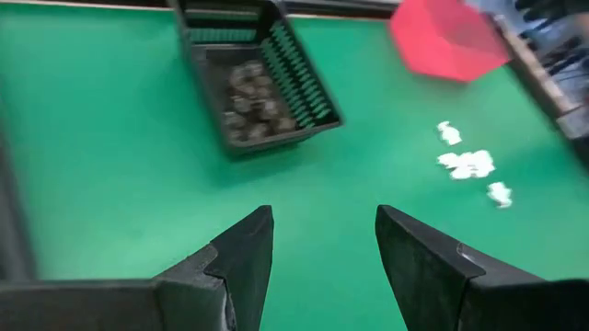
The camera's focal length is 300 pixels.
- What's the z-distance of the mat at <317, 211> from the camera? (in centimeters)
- roughly 27.5 cm
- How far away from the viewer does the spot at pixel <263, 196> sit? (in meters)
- roughly 0.258 m
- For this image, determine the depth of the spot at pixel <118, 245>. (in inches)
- roughly 7.8 in
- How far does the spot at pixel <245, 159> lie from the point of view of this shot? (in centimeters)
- roughly 26.6 cm
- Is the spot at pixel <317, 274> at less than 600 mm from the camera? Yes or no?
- yes
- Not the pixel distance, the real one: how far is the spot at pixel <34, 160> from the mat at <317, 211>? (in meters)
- roughly 0.215 m
